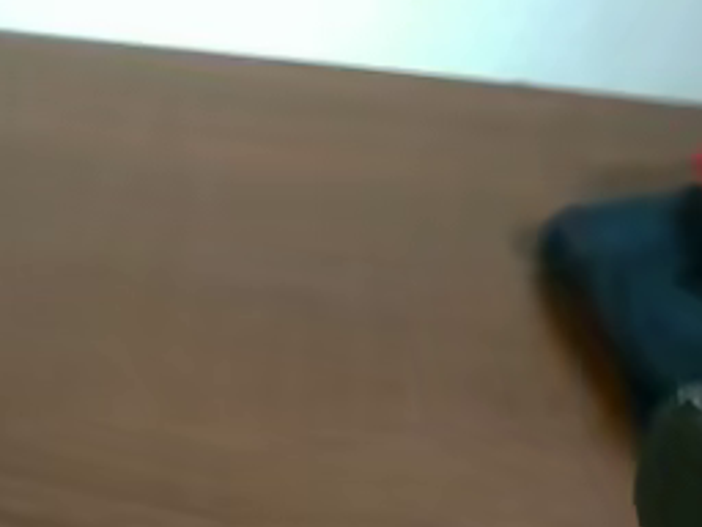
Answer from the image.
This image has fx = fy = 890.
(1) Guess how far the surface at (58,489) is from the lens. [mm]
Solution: 310mm
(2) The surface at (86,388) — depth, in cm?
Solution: 35.0cm
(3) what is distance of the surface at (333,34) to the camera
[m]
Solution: 0.610m
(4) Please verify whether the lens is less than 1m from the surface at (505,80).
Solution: yep
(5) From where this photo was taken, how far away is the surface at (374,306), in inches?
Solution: 16.3in
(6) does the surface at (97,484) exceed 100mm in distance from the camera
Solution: yep
